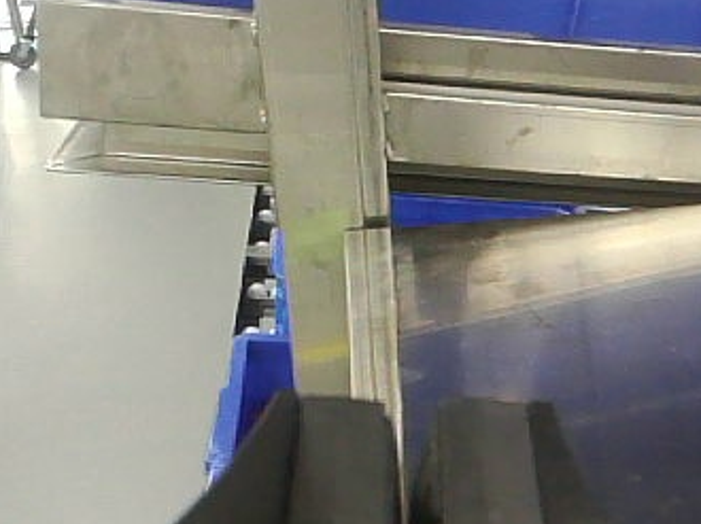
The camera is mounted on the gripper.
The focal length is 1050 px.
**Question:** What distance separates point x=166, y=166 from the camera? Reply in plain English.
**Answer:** It's roughly 0.638 m from the lens.

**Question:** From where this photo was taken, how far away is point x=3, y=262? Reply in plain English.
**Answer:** Approximately 2.305 m.

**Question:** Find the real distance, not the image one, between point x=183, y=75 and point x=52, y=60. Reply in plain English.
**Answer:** Approximately 0.075 m.

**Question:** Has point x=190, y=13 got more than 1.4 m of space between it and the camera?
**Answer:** no

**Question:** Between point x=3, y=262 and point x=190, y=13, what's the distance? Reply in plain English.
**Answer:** About 1.833 m apart.

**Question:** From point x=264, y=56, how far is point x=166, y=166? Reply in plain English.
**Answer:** approx 0.116 m

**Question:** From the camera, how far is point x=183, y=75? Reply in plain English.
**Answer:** That's 0.608 m.

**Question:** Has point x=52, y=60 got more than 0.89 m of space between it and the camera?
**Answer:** no

